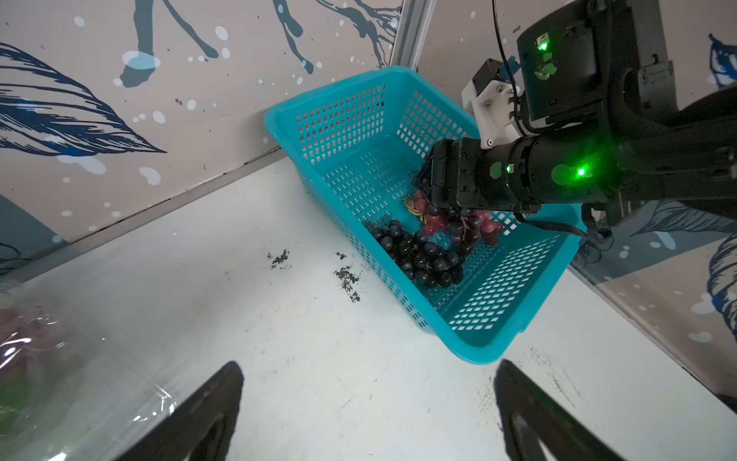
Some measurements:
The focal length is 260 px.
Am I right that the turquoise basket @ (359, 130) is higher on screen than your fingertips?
Yes

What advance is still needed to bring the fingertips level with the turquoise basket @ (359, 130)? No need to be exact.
0.39 metres

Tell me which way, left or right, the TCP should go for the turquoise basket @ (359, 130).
Left

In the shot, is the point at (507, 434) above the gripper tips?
No

